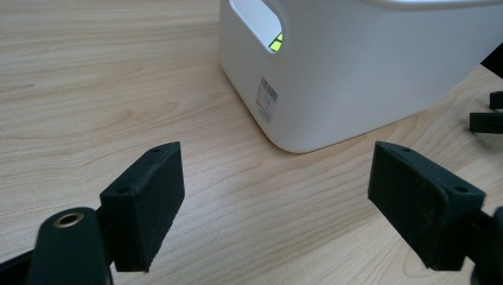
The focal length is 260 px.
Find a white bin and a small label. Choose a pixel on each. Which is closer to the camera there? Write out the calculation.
White bin: pixel (374, 56), depth ≈ 15.3 cm
Small label: pixel (266, 101), depth ≈ 21.5 cm
Compare the depths: 15.3 < 21.5
Closer to the camera: white bin
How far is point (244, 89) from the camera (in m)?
0.247
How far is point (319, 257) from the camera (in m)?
0.191
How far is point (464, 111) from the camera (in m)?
0.347
